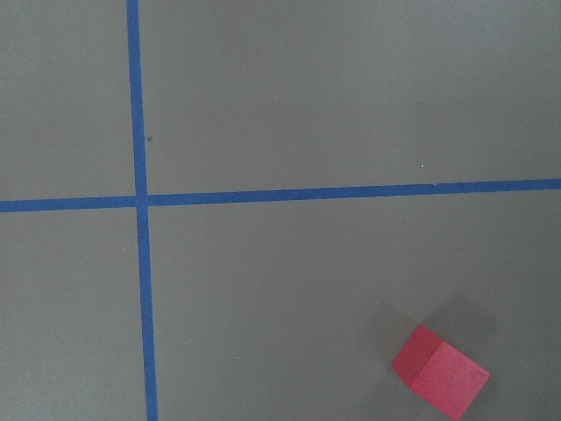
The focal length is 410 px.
distance from camera to point <278, 250>	383mm
depth of point <520, 217>	393mm
camera depth of point <336, 179>	385mm
